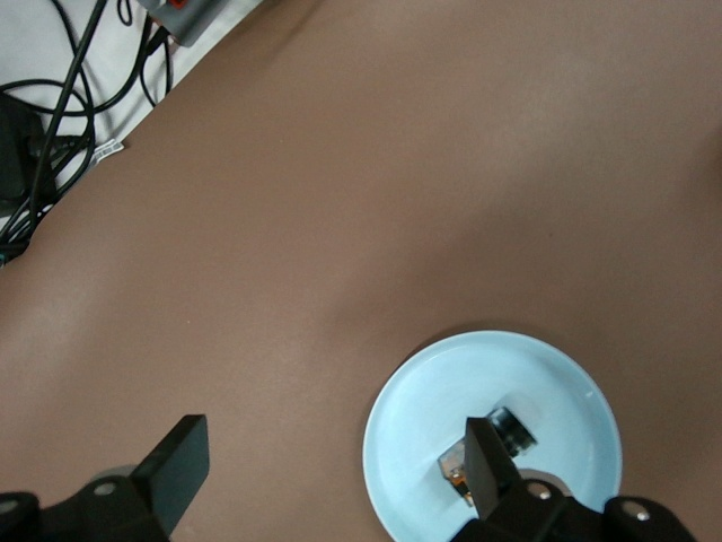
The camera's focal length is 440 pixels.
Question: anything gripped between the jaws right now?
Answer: No, the jaws are open with nothing held between them.

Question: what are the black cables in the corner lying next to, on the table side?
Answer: the edge of the brown surface

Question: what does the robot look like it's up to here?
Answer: picking or placing a small part

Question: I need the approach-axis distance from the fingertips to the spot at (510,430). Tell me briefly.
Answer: 14.0 cm forward.

